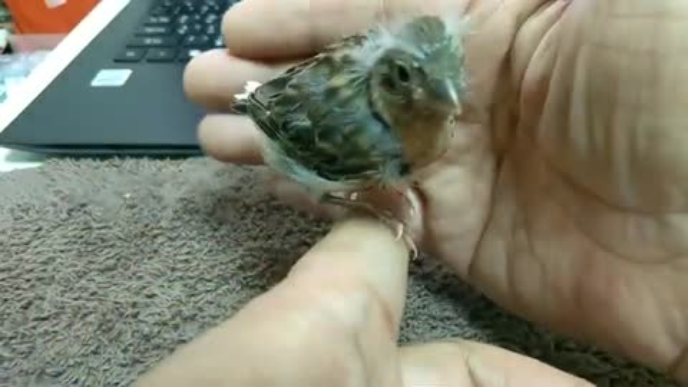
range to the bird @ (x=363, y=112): 37.7 centimeters
